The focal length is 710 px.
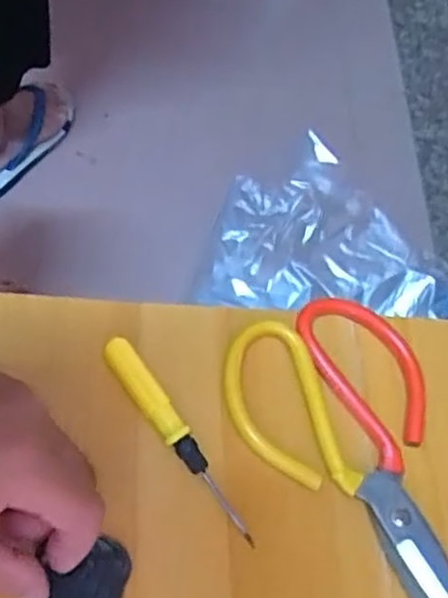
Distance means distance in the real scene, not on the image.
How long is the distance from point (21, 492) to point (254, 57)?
1.29m

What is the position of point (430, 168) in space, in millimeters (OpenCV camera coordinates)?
(319, -209, 1217)

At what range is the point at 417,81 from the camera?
128.0cm

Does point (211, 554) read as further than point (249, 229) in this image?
No

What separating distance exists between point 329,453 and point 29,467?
0.18 metres

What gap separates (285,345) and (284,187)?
524mm

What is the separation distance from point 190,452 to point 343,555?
0.306ft

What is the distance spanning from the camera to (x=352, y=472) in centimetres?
40.7

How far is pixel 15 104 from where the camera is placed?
998mm

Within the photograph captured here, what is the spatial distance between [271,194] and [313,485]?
573 mm

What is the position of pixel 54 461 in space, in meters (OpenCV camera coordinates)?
(-0.075, 0.071, 0.303)

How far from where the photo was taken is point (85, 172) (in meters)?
1.03

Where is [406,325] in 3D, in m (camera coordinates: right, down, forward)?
(0.109, 0.016, 0.471)

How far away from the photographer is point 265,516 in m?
0.39

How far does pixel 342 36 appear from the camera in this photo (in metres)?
1.29

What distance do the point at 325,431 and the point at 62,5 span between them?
1490mm

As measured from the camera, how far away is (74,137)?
105.5 centimetres

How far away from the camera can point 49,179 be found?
1.02 meters

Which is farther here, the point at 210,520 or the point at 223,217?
the point at 223,217

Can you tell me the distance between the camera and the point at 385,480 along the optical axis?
0.41 meters
